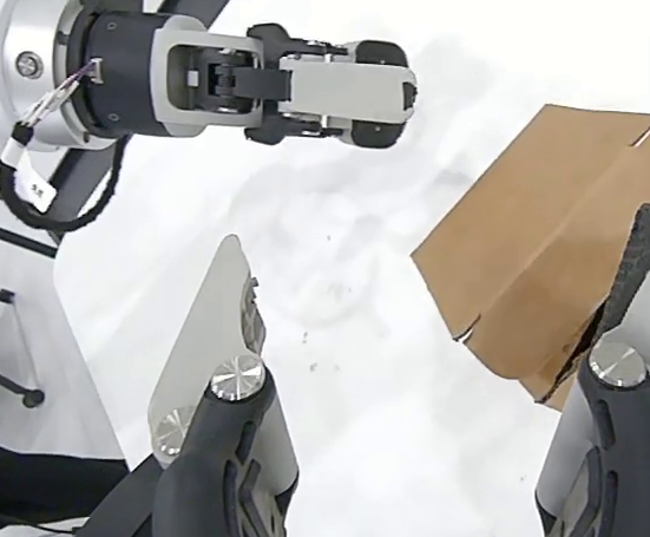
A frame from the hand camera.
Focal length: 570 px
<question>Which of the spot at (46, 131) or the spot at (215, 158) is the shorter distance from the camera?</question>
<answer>The spot at (46, 131)</answer>
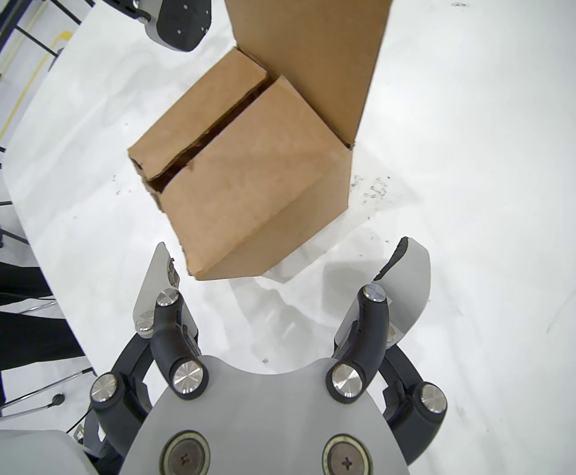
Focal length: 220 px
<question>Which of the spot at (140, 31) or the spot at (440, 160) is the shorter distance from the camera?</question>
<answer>The spot at (440, 160)</answer>
